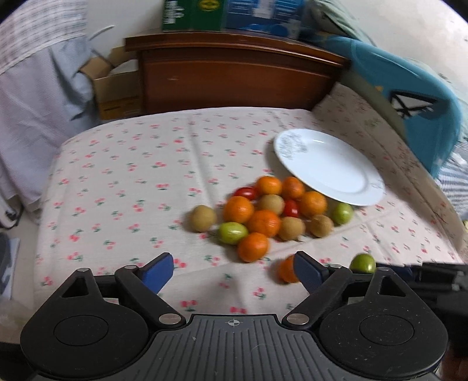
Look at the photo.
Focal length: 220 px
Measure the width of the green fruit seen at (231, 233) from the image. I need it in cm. 3.0
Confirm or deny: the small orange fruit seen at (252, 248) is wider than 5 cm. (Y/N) N
